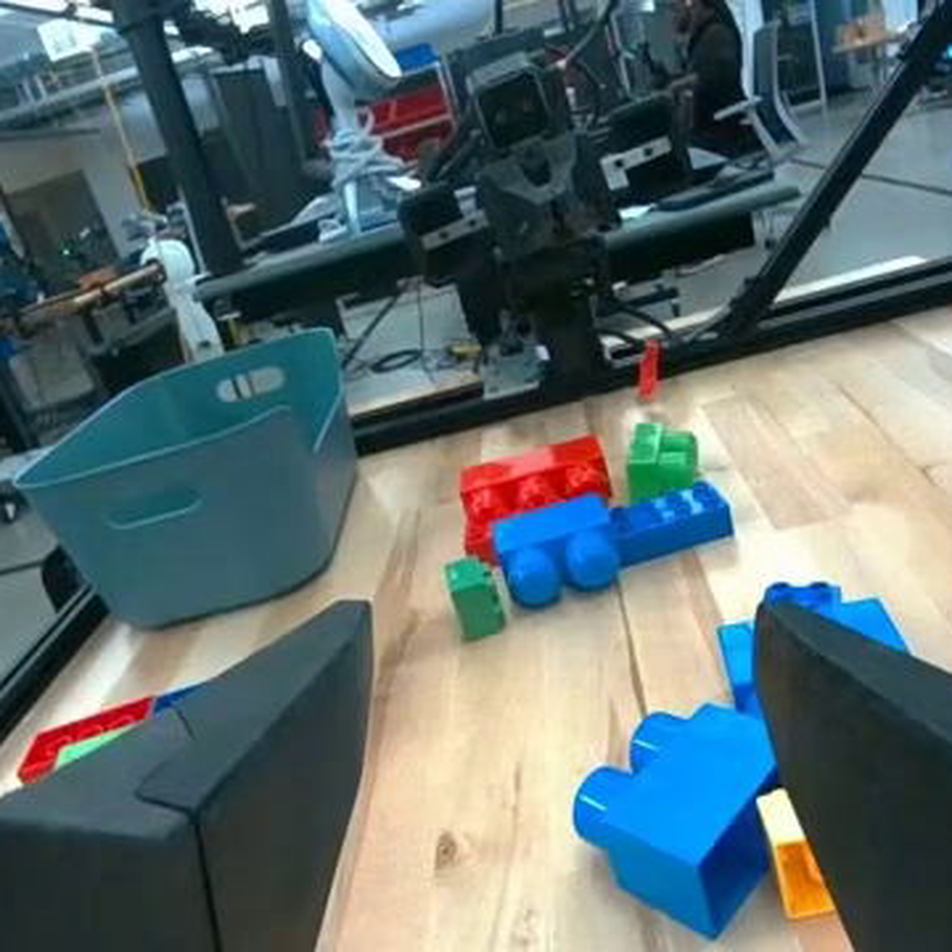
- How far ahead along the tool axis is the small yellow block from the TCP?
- about 9.9 cm
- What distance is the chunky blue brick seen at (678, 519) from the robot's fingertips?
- about 36.7 cm
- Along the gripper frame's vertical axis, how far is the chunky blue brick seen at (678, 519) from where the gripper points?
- 12.1 cm down
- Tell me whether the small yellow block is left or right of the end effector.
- right
